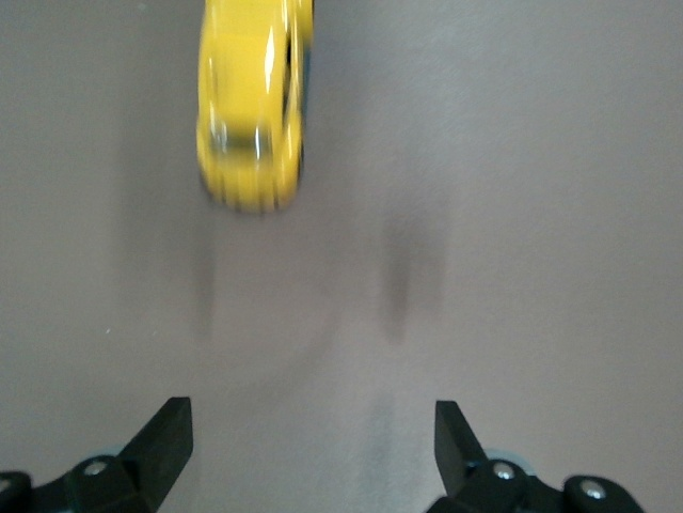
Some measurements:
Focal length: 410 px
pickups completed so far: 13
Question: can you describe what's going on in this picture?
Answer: a yellow toy car sits on a plain grey surface, partly cut off by the top edge of the photo. two black gripper fingers with silver screws reach in from the bottom corners, with nothing between them. there are some soft shadows or smudges on the surface, and the car looks a bit blurry.

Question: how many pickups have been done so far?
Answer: 13 pickups

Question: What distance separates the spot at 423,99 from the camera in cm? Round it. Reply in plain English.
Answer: The camera is 19 cm from the spot at 423,99.

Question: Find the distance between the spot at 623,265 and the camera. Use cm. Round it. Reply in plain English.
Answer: Depth: 20 cm.

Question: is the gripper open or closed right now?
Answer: it's open

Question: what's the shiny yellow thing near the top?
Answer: it's a toy car.

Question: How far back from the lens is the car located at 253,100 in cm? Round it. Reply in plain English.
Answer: About 16 cm.

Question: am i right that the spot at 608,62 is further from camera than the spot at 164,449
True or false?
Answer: true

